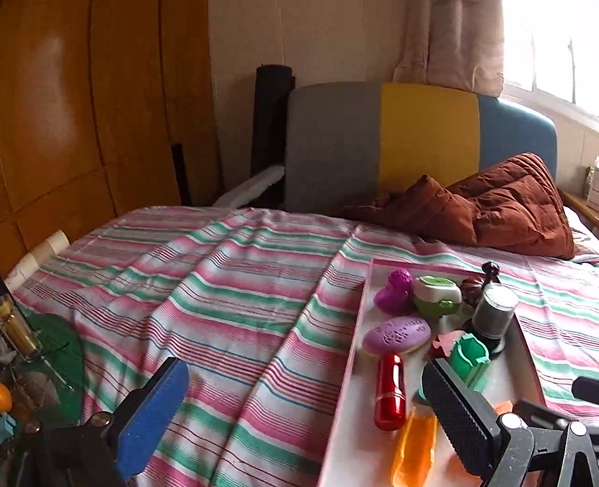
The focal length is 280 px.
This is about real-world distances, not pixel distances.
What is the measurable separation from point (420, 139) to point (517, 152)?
15.44 inches

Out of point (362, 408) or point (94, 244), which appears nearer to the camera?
point (362, 408)

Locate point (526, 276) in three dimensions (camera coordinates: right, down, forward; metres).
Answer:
(0.395, 0.044, 0.370)

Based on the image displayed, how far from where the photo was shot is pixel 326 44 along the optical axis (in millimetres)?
1066

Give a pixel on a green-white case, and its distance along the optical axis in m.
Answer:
(437, 296), 0.265 m

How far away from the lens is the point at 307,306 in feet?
1.056

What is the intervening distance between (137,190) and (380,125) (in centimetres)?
95.6

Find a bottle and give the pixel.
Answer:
(1, 305)

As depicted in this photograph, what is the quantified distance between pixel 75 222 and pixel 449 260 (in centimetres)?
101.0

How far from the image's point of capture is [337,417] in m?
0.174

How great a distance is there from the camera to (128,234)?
0.612m

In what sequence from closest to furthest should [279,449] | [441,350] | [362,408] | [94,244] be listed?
[279,449] → [362,408] → [441,350] → [94,244]

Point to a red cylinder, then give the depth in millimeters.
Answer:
(389, 392), 194 millimeters

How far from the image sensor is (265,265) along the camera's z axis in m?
0.431

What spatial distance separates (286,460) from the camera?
16.8 centimetres

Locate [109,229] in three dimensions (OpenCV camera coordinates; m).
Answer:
(-0.536, -0.055, 0.664)

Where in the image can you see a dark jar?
(495,312)

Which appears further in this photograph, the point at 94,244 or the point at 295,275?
the point at 94,244

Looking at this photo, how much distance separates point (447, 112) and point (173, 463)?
1158mm

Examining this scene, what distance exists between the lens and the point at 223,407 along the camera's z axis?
0.702ft

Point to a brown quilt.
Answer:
[490,209]

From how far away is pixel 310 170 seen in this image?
1091 millimetres

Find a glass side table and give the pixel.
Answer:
(10, 392)
